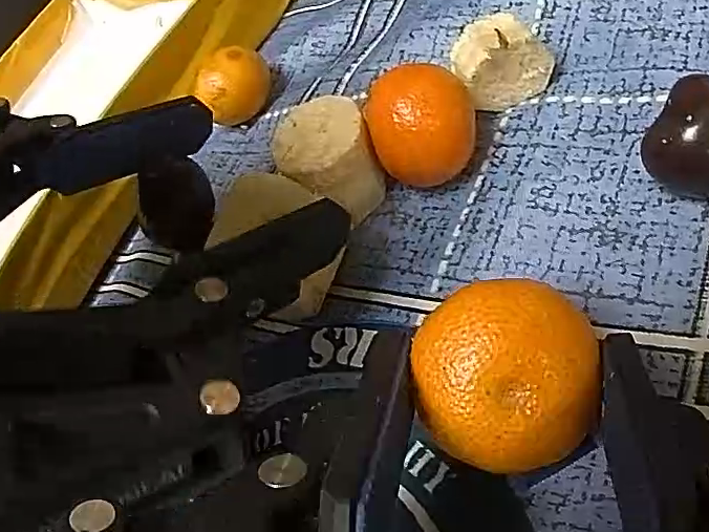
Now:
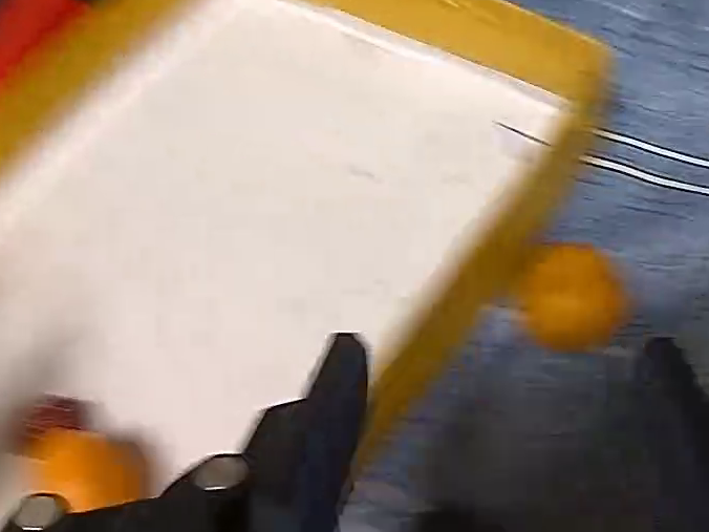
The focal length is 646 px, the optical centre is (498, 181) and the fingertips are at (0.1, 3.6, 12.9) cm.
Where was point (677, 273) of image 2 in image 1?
[322, 50]
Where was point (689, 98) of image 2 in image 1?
out of view
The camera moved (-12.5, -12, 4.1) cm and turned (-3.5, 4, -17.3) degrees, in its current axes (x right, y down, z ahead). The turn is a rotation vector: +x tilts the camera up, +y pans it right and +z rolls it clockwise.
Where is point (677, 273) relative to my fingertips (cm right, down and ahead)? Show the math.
Same point in image 1: (322, 50)
Lens distortion: small
With the camera's turn undone = (322, 50) rotated by (3.5, -4, 17.3) degrees = (325, -49)
Disparity in x = 325 - 677 = -352 px
Pixels from centre = 325 - 498 = -173 px
Depth = (focal length × move right - pixels from centre × move ahead) / disparity = (646 × (-12.5) - (-173) × 4.1) / (-352) = (-8075 - (-709.3)) / (-352) = -7365.7 / (-352) = 20.9 cm
Right of the camera ≈ 6.0 cm
Down from the camera ≈ 3.1 cm
Offset = (right, down, depth) - fingertips = (6.0, 3.1, 20.9) - (0.1, 3.6, 12.9) = (5.9, -0.5, 8.0) cm
Between the fingers? no
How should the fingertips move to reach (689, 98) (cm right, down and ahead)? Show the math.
Same point in image 1: out of view, so can't triangulate
Depth ≈ 24.8 cm
Right of the camera ≈ 7.6 cm
Down from the camera ≈ -3.3 cm
Offset = (right, down, depth) - fingertips = (7.6, -3.3, 24.8) - (0.1, 3.6, 12.9) = (7.5, -6.9, 11.9) cm
Between the fingers? no
